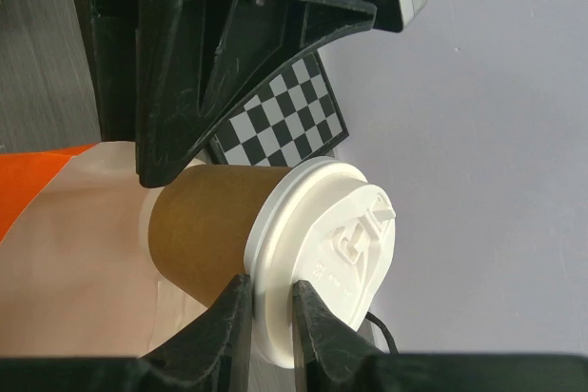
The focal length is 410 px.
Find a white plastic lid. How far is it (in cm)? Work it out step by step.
Location: (320, 240)
Edges: (264, 359), (359, 170)
Size in the image = sqrt((359 - 264)**2 + (359 - 170)**2) = 212 px
Real size ~ 8.2 cm
Distance = focal length * real size / size in the image = 410 * 8.2 / 212 = 15.9 cm
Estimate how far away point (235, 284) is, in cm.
13.0
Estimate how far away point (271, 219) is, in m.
0.143
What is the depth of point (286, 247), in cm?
14.1
